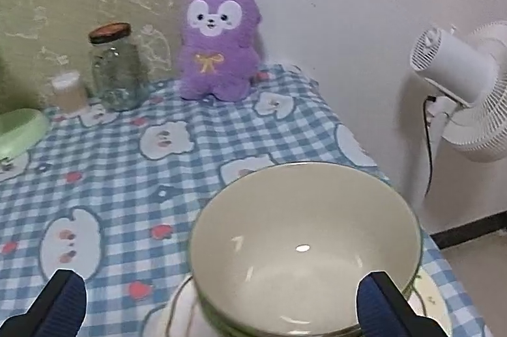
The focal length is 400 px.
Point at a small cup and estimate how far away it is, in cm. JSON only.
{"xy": [68, 93], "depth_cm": 65.5}
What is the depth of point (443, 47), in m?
0.593
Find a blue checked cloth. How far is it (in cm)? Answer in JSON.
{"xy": [94, 178], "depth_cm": 51.3}
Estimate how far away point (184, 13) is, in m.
0.640
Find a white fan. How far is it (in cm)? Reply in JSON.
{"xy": [483, 86], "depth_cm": 61.3}
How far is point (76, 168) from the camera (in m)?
0.543
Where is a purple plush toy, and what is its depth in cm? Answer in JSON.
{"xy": [216, 40], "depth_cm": 61.3}
